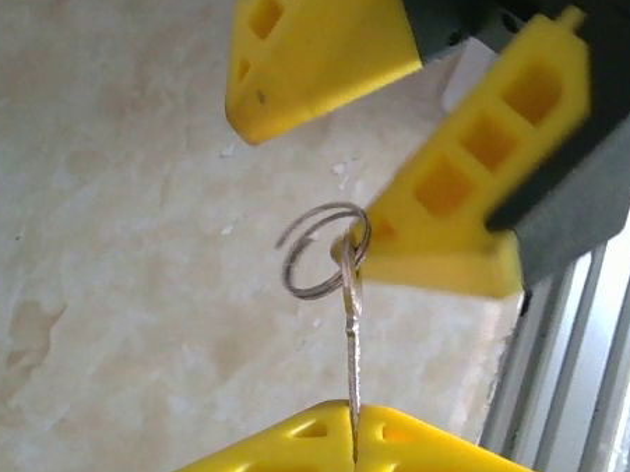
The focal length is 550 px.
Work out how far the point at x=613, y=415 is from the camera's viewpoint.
34.5 centimeters

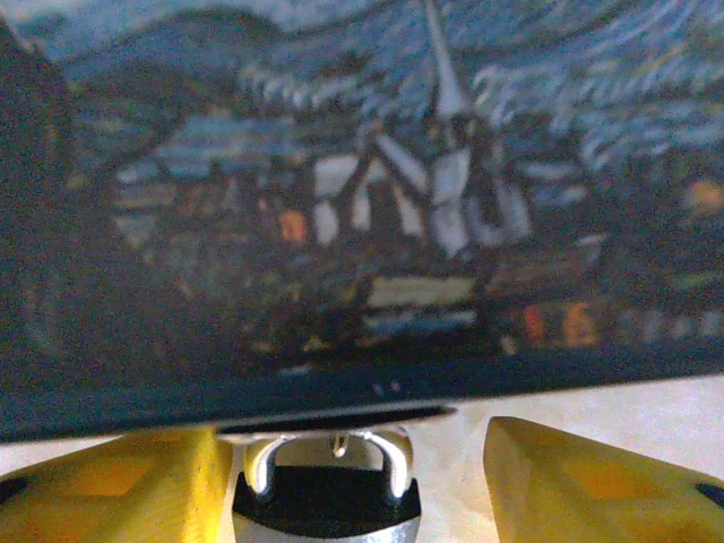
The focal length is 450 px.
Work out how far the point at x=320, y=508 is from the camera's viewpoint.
8.4 centimeters

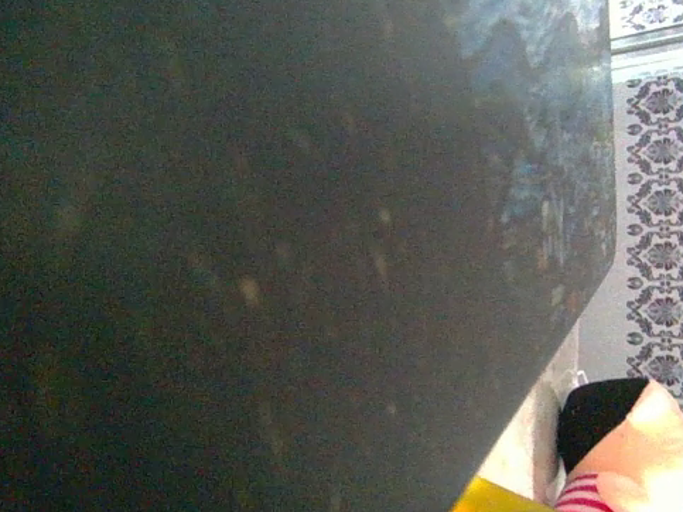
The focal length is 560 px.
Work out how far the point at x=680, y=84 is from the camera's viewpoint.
64.6 centimeters

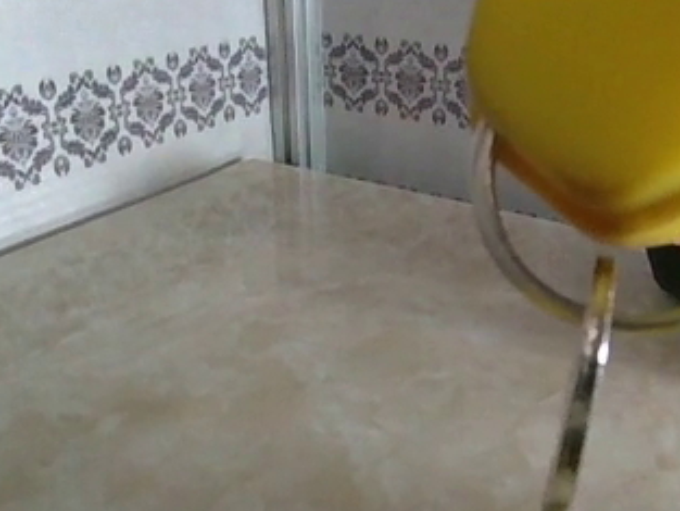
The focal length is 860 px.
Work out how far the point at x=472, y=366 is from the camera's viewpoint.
44.9 centimeters

